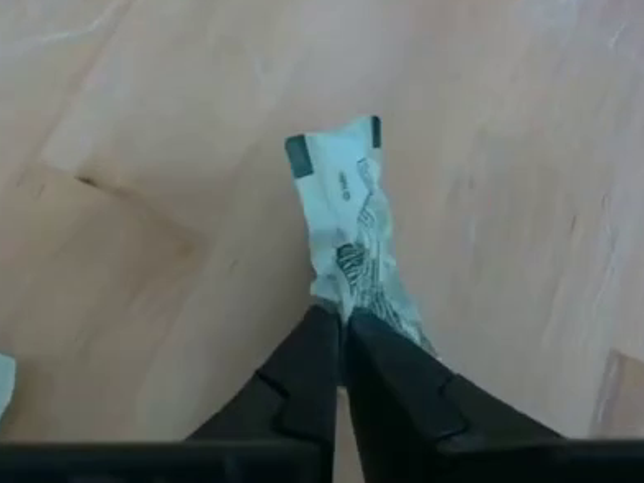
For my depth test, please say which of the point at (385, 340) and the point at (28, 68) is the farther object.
the point at (28, 68)
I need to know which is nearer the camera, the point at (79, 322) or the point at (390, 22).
the point at (79, 322)
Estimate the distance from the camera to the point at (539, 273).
around 12.0 cm
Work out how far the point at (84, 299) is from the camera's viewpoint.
around 10.7 cm
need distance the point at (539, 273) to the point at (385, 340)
around 4.8 cm
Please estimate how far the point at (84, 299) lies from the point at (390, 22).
around 9.6 cm
